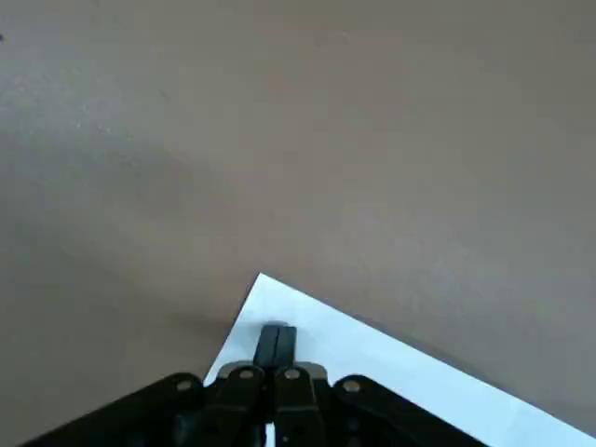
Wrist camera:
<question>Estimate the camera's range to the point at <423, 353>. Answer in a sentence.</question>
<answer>It's roughly 16.5 cm from the lens.</answer>
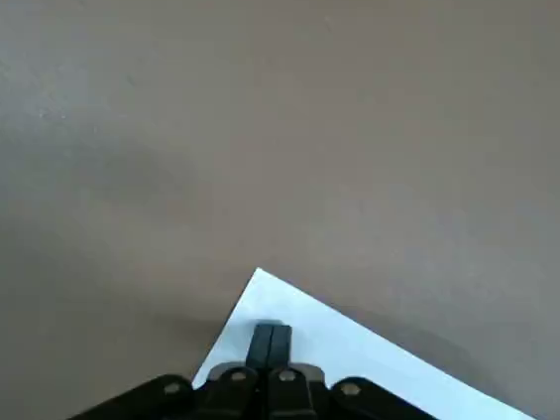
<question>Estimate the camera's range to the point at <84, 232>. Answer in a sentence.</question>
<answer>It's roughly 14.6 cm from the lens.</answer>
